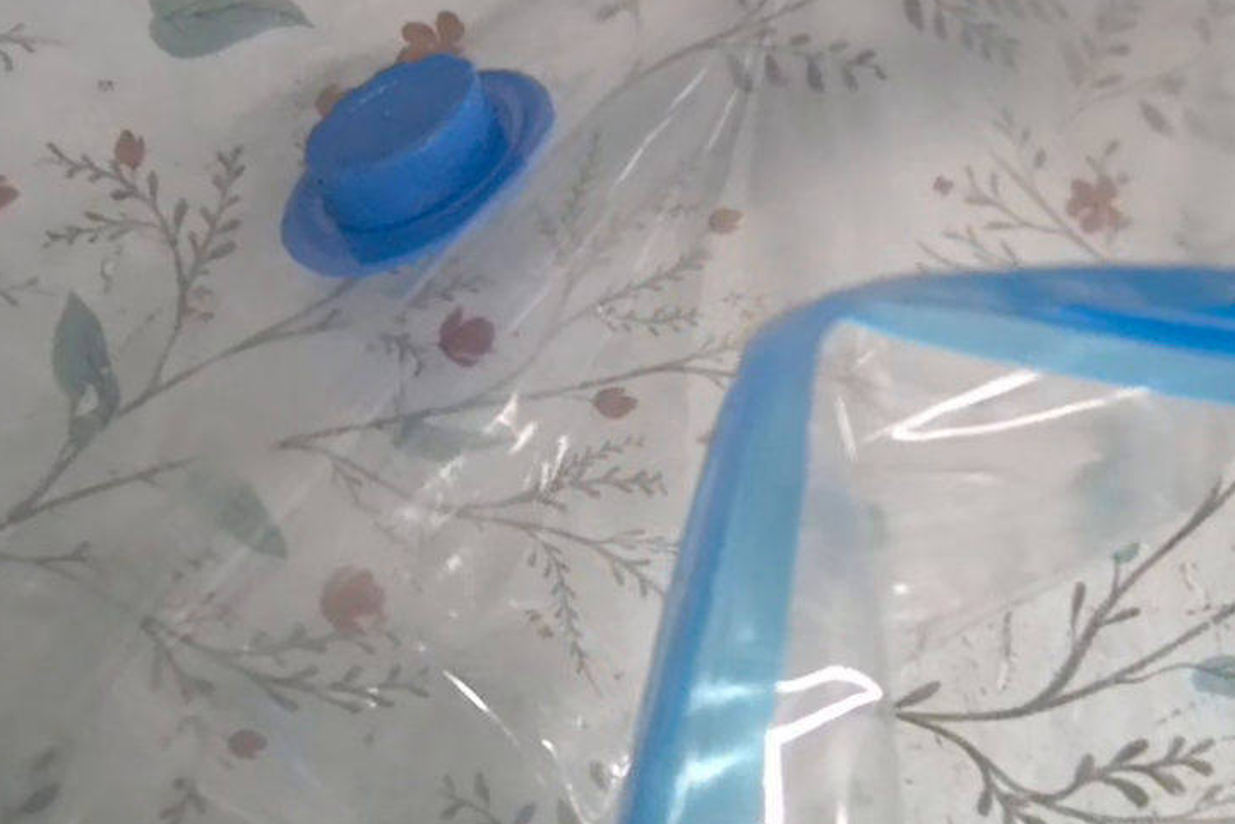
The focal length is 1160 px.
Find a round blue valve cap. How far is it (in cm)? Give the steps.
Location: (418, 153)
Edges: (286, 242), (528, 77)
Apparent span = sqrt((528 - 286)^2 + (242 - 77)^2) = 293 px
Actual span ≈ 6.0 cm
Distance = focal length * actual span / apparent span = 1160 * 6.0 / 293 = 23.8 cm
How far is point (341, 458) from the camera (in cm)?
21.8
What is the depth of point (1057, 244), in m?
0.24
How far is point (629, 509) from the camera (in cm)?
22.0
